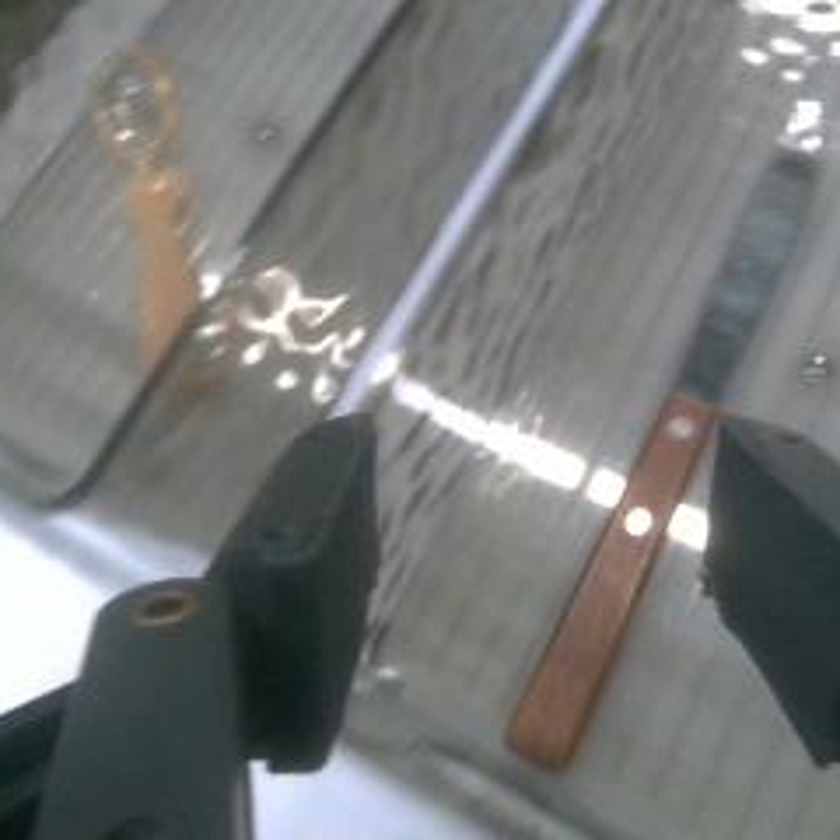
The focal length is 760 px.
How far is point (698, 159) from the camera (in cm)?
23.5
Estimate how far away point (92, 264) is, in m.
0.26
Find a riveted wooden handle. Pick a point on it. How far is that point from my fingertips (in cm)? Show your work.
Where the fingertips would meet: at (535, 464), depth ≈ 11.2 cm
Riveted wooden handle: at (551, 719), depth ≈ 18.8 cm
Ahead = object depth − fingertip depth = 18.8 − 11.2 = 7.6 cm
Right of the fingertips ≈ 1.0 cm
Down from the fingertips ≈ 6.8 cm
Distance = √(ahead² + right² + down²) = √(7.6² + 1.0² + 6.8²) = 10.2 cm
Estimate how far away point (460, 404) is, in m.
0.19
